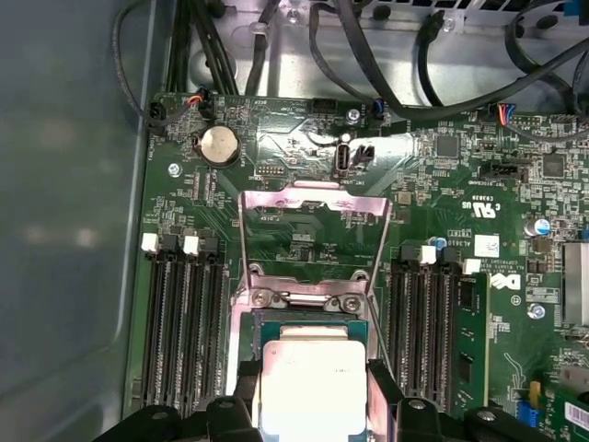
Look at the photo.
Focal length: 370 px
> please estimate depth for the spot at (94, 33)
~147 mm.
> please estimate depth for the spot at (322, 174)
~197 mm.
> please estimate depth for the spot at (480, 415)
~101 mm.
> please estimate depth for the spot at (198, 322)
~187 mm.
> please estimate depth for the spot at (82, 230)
~148 mm.
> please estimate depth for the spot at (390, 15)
~218 mm.
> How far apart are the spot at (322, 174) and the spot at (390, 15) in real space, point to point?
~110 mm.
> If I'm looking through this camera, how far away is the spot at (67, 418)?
~145 mm.
